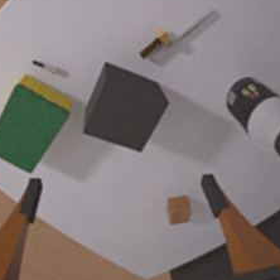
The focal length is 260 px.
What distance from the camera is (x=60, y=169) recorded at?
31.6 cm

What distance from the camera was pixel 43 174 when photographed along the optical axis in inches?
12.49

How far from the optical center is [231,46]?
0.839 ft

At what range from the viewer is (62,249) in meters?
1.773

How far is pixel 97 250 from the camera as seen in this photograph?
42.5 cm

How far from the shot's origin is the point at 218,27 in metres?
0.243

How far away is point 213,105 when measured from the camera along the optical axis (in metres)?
0.293

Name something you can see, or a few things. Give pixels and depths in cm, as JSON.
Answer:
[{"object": "cube", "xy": [178, 210], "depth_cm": 34.6}, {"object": "block", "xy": [124, 107], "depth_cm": 22.3}, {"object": "bottle", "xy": [264, 116], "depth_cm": 21.1}, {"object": "bolt", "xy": [155, 43], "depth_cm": 23.4}, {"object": "sponge", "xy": [28, 124], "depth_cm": 23.8}]
